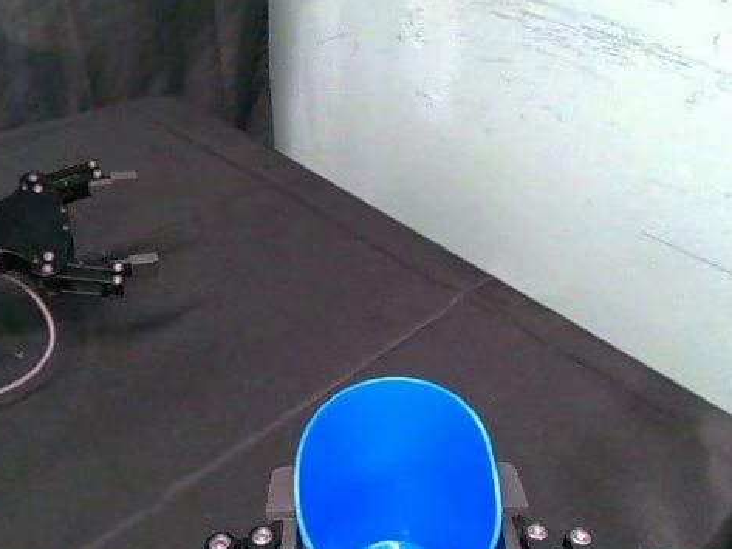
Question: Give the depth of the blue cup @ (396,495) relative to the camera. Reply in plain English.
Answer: From the lens, the blue cup @ (396,495) is about 0.199 m away.

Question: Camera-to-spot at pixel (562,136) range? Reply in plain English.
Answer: From where the picture was taken, the spot at pixel (562,136) is about 0.758 m away.

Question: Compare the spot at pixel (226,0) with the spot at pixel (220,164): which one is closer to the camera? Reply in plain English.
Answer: Of the spot at pixel (226,0) and the spot at pixel (220,164), nearest the camera position is the spot at pixel (220,164).

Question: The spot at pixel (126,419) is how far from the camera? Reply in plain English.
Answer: Seen from the camera, the spot at pixel (126,419) lies at a depth of 0.410 m.

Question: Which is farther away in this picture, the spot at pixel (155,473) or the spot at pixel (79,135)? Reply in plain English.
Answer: Seen from the camera, of the spot at pixel (155,473) and the spot at pixel (79,135) the further one is the spot at pixel (79,135).

